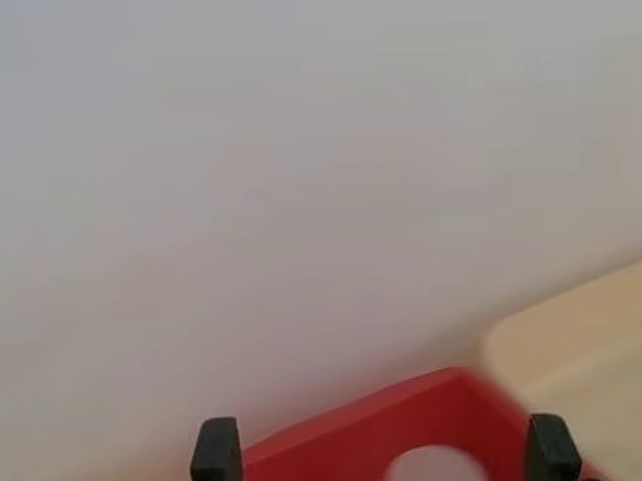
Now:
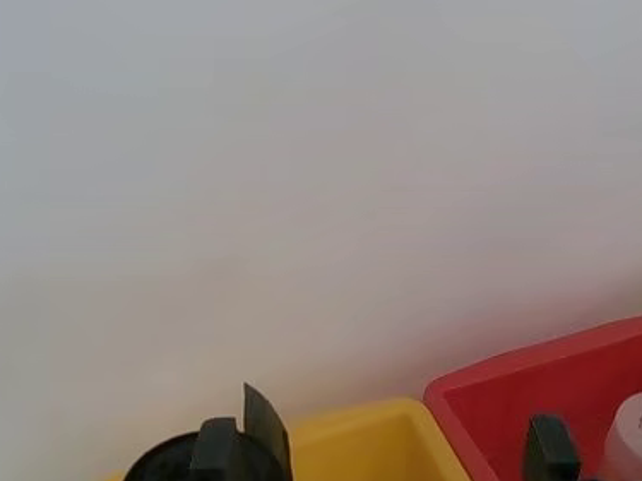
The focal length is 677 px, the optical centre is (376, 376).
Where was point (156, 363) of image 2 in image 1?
out of view
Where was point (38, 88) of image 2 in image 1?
out of view
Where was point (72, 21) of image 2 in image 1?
out of view
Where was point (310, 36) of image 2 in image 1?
out of view
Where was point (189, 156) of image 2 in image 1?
out of view
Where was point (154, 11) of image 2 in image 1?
out of view
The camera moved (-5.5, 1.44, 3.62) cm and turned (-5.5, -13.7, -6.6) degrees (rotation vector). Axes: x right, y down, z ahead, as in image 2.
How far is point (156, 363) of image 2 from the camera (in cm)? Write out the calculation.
In image 1: out of view, so can't triangulate
Depth by eye ≈ 32.2 cm
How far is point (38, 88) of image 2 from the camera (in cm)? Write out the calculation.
In image 1: out of view, so can't triangulate
Depth by eye ≈ 22.9 cm
